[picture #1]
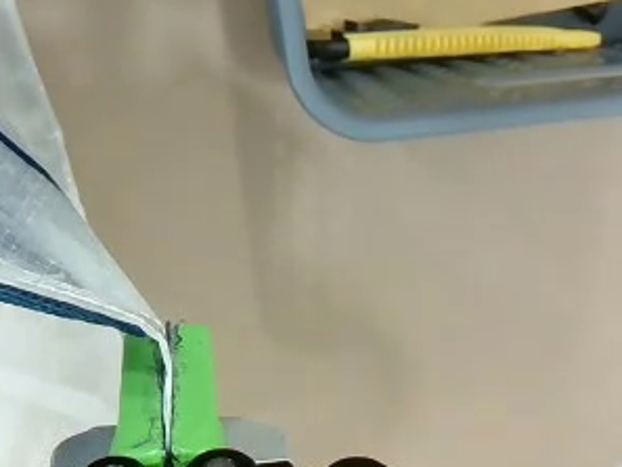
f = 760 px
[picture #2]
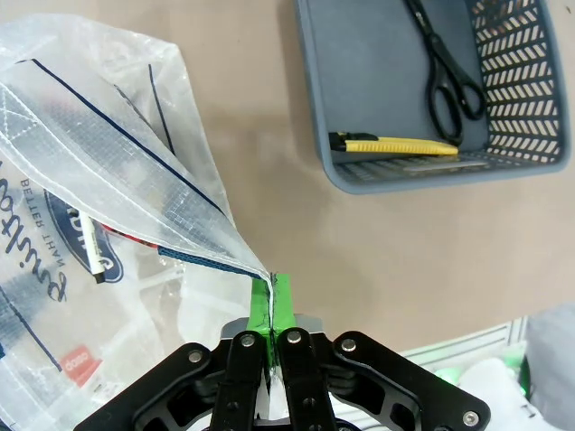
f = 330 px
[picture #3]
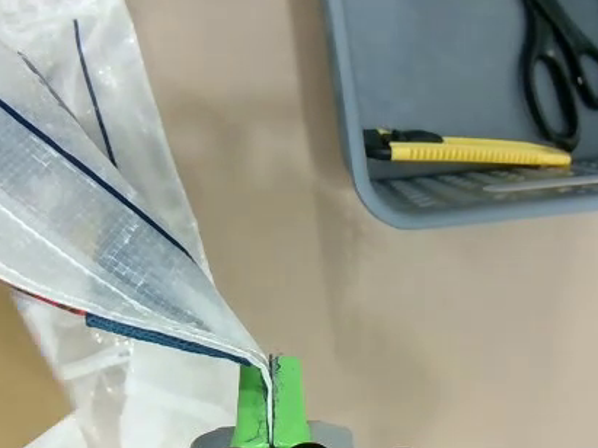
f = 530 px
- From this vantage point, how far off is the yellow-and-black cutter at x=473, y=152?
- 318 mm
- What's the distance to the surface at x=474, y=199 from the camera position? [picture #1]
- 364 mm
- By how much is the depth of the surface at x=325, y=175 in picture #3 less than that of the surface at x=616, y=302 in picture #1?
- 56 mm
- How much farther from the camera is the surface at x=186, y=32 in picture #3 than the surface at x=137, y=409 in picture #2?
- 255 mm
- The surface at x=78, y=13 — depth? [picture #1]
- 312 mm
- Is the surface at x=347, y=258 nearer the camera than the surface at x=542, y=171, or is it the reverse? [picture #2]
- the surface at x=542, y=171
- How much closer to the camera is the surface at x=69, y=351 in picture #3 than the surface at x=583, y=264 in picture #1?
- 55 mm
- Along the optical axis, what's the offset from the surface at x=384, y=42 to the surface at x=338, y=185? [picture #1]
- 47 mm
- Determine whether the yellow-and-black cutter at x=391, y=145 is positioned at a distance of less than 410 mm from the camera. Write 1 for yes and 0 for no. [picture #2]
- 1
